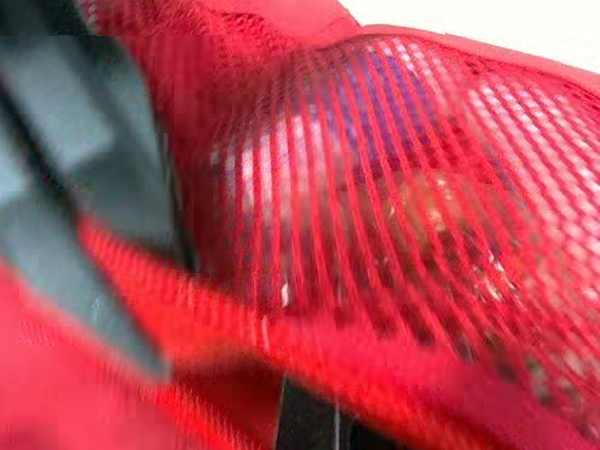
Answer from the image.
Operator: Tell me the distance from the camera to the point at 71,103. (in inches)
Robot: ~2.6 in
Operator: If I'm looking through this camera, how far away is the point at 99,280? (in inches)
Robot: ~2.5 in
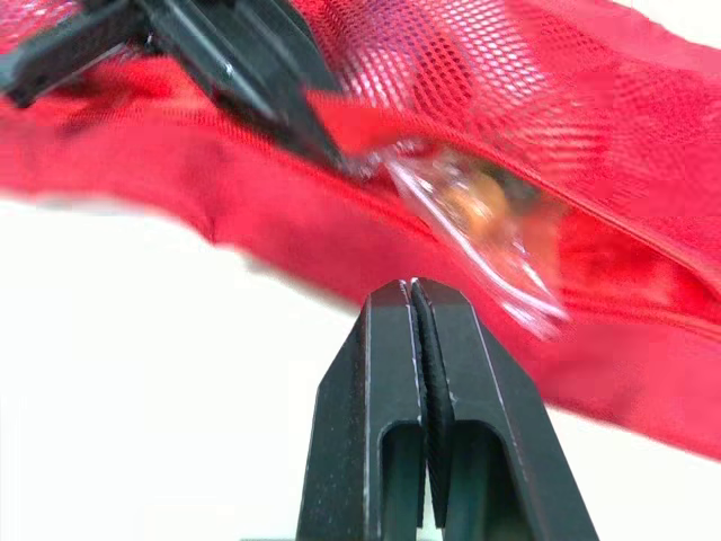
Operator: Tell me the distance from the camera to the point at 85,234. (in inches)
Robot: ~6.0 in
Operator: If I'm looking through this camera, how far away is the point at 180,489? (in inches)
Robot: ~4.9 in
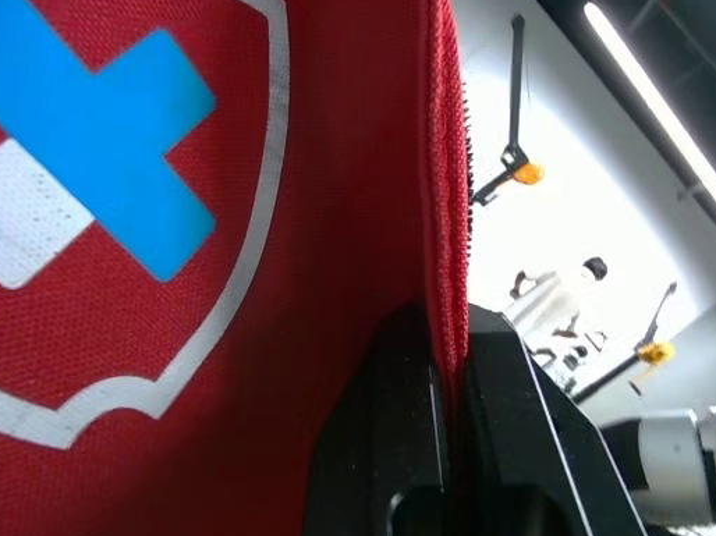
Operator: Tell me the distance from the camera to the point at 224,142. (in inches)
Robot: ~3.9 in
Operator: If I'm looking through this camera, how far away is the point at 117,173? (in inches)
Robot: ~3.5 in
